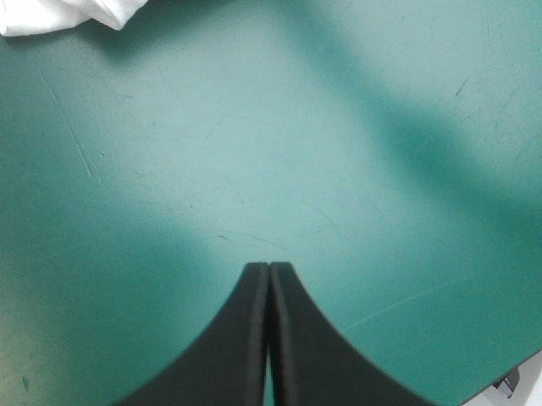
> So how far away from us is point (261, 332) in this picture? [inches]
3.3 inches
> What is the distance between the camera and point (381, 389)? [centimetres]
6.2 centimetres
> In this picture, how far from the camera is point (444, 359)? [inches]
12.3 inches
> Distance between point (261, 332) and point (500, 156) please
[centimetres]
32.5 centimetres
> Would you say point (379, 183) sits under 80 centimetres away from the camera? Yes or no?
yes
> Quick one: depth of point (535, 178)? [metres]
0.347 metres
